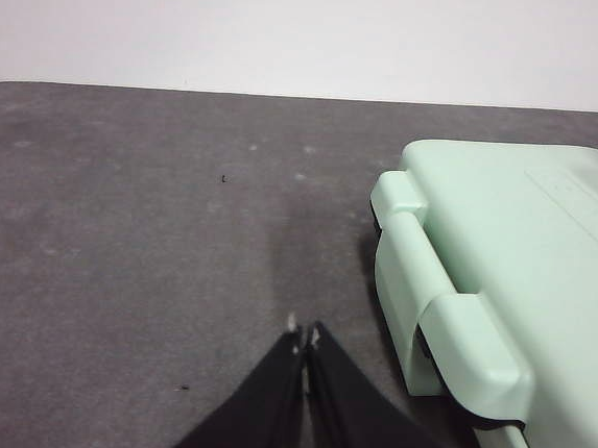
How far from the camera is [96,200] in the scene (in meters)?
0.400

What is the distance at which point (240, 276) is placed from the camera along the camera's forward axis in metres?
0.330

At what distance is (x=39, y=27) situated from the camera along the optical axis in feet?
2.006

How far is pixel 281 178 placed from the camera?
1.520ft

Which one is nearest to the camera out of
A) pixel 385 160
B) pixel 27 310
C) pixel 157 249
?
pixel 27 310

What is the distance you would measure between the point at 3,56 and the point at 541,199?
0.665 m

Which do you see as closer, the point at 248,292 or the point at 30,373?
the point at 30,373

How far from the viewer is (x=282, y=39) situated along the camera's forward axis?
0.647 m

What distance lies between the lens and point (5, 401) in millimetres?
235

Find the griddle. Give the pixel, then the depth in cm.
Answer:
(518, 277), 20.7 cm

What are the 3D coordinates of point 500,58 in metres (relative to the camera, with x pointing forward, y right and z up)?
(0.691, 0.294, 0.241)

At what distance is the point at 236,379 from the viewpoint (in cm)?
25.7

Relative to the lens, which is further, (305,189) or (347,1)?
(347,1)

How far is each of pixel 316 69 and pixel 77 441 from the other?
57.0cm

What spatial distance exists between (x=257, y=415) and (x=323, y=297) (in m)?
0.234

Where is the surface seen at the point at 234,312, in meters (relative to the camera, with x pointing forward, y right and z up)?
(0.300, -0.041, -0.056)

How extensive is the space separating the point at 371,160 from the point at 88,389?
36.5 centimetres

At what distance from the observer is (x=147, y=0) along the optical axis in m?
0.606
